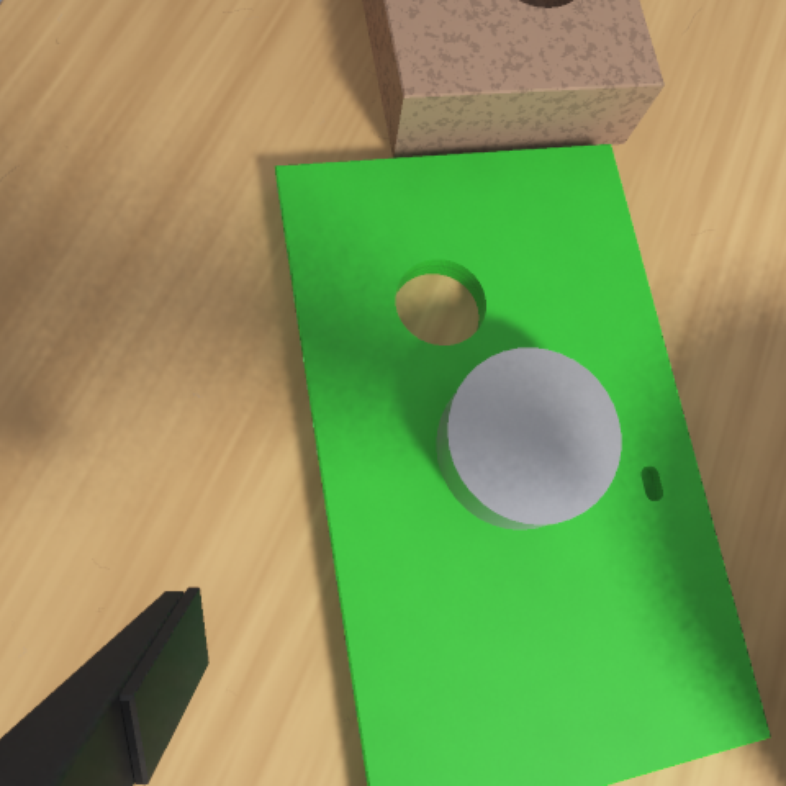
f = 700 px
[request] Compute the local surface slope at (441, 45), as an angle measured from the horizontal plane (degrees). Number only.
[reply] 0
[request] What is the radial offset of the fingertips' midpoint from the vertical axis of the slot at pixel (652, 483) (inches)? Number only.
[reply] 2.3
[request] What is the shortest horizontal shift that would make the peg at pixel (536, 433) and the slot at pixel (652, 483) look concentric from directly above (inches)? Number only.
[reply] 1.4
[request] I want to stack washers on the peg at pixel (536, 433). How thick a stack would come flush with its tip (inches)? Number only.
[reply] 0.7
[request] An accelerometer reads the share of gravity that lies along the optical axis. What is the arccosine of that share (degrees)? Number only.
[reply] 16
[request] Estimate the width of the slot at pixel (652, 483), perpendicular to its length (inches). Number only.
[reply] 0.2
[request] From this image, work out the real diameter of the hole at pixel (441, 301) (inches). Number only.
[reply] 0.9
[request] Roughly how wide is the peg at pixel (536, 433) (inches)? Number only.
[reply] 1.6
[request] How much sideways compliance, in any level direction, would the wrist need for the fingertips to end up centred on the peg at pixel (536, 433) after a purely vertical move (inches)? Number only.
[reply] 1.7
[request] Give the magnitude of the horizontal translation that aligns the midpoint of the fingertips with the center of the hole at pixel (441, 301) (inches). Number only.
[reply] 3.0
